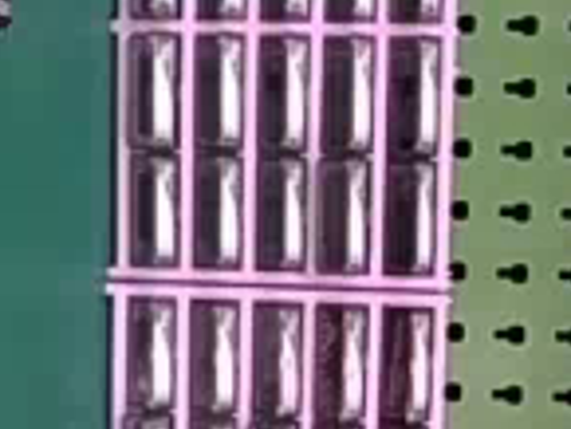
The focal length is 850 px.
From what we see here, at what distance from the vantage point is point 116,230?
57.8 cm

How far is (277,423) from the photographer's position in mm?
549

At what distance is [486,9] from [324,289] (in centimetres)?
28.5

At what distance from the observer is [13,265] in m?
0.477

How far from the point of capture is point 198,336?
56.5cm

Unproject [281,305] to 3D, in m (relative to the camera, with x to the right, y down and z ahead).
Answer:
(-0.001, 0.059, 0.554)

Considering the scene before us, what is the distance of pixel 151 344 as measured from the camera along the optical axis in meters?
0.568

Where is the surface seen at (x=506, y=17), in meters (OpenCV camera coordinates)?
(0.177, -0.157, 0.677)

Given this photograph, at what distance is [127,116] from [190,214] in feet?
0.248

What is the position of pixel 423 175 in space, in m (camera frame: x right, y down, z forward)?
(0.088, -0.024, 0.534)

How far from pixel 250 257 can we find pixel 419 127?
137 mm

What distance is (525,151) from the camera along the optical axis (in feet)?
2.284

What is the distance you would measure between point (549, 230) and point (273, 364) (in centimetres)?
26.1

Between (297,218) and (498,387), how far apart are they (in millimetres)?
247

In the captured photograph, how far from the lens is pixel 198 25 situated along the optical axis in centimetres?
56.8

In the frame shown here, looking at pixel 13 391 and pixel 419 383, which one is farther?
pixel 419 383

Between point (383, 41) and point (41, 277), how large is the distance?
0.251 m

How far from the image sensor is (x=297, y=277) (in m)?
0.554

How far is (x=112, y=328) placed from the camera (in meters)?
0.577
